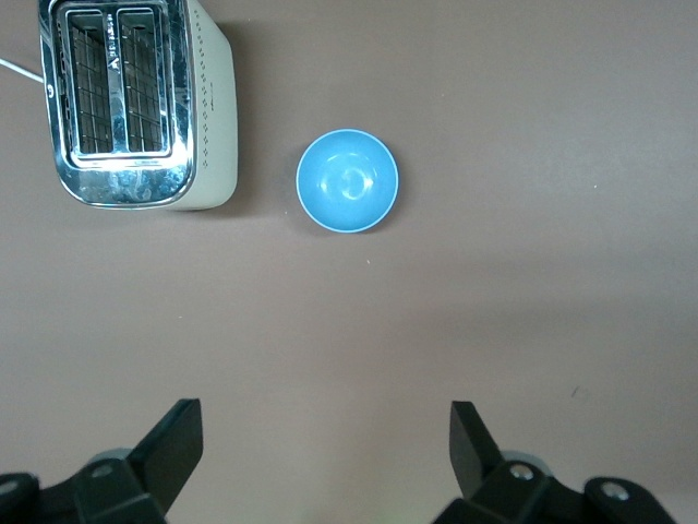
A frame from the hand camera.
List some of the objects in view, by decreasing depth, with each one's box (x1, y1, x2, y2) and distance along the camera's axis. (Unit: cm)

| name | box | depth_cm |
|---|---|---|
| blue bowl | [297, 129, 398, 233] | 59.0 |
| white toaster | [39, 0, 238, 210] | 46.0 |

